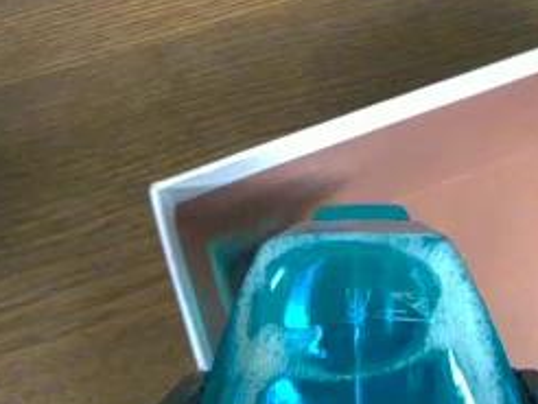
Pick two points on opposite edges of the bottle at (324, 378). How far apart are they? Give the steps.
Physical size ≈ 3.4 cm
Endpoints: (208, 378), (515, 378)
Size in pixels = 515 - 208 = 307 px
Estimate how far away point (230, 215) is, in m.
0.188
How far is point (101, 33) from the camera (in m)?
0.278
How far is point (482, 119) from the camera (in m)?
0.202
